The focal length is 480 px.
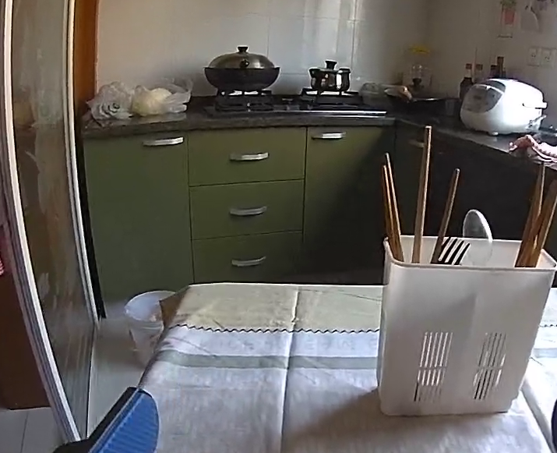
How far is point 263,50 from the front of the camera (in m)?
2.242

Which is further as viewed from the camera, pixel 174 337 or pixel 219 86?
pixel 219 86

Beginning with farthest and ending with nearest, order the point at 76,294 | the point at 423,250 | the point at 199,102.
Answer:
the point at 199,102 → the point at 76,294 → the point at 423,250

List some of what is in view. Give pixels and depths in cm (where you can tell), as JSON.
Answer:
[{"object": "clear spoon", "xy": [477, 235]}, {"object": "small bin", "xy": [147, 318], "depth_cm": 165.3}, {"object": "white slotted utensil holder", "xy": [461, 334], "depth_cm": 36.7}, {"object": "glass sliding door", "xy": [47, 140]}]

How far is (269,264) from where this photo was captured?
2036 millimetres

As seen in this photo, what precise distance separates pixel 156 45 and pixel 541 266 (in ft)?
6.918

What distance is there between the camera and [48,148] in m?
1.225

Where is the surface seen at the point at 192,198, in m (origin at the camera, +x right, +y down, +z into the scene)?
(-0.337, -0.110, 1.844)

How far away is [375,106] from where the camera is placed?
210.9cm

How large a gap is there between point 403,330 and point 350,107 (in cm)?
179.4

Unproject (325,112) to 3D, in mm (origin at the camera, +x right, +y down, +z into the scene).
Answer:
(181, -462, 1905)

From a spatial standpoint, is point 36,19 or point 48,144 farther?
point 48,144

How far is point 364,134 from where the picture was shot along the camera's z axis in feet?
6.332

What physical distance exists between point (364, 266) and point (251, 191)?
2.145 feet

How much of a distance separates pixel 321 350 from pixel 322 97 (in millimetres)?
1779

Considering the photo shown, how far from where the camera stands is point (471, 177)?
4.887 ft

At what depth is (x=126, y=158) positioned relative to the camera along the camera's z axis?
1.720 meters

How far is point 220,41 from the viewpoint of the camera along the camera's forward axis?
2172mm
